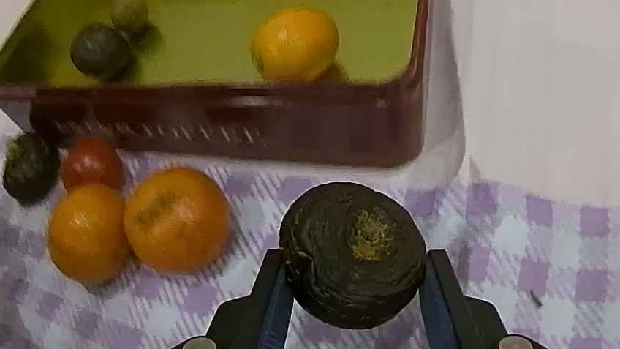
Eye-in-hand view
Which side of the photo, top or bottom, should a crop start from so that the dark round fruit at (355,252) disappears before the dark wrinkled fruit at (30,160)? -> bottom
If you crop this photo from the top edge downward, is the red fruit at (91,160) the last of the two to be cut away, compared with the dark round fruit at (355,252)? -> no
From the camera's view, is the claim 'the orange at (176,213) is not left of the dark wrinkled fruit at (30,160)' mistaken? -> no
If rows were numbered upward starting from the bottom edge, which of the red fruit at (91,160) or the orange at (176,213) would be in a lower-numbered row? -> the orange
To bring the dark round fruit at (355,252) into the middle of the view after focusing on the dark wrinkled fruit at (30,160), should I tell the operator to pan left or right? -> right
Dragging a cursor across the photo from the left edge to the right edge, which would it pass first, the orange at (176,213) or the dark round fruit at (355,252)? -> the orange
